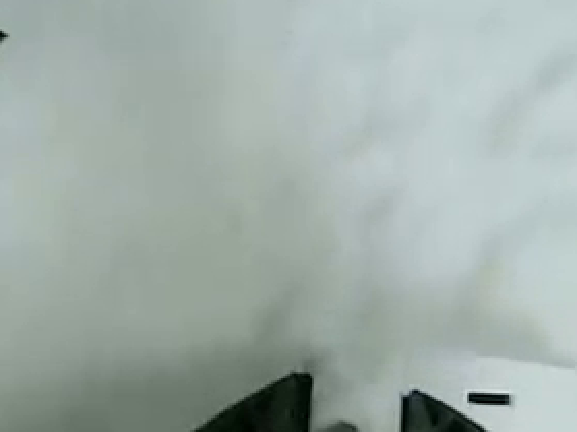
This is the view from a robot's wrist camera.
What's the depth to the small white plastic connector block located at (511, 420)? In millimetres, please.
144 millimetres
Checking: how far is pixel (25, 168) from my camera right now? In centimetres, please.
16.3 centimetres
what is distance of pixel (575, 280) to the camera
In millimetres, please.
163 millimetres
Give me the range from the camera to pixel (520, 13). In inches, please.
7.2 inches
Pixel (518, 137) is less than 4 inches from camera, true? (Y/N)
N
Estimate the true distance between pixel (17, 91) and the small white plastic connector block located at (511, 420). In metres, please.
0.100 metres
